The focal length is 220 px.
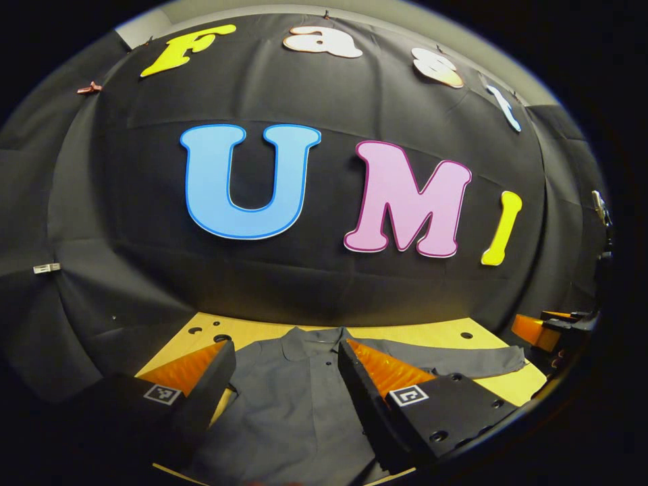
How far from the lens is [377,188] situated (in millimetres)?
485

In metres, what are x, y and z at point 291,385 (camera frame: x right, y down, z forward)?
(-0.058, 0.358, 0.379)

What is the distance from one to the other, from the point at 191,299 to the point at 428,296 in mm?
779

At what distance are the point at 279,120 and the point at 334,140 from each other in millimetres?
137

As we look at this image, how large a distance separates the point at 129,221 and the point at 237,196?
369 mm

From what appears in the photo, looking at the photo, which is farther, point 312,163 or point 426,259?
point 426,259

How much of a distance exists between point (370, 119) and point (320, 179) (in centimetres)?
21.9

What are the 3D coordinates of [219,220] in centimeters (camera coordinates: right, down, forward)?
(-24.5, -6.2, 46.2)

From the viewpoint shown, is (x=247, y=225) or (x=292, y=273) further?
(x=292, y=273)

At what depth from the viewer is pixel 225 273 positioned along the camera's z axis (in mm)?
535

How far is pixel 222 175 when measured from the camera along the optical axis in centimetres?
43.6

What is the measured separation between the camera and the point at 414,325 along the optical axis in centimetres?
70.8

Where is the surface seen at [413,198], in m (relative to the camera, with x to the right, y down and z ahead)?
(0.228, -0.127, 0.503)

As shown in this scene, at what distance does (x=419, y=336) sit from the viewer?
63.3 centimetres

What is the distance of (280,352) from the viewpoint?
50.5cm

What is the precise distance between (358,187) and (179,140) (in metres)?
0.47

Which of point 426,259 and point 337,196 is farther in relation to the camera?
point 426,259

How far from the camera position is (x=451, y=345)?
1.837 feet

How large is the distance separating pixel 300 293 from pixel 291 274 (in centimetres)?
7.8

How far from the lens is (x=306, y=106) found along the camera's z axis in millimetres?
414

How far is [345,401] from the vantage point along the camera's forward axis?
33.4cm
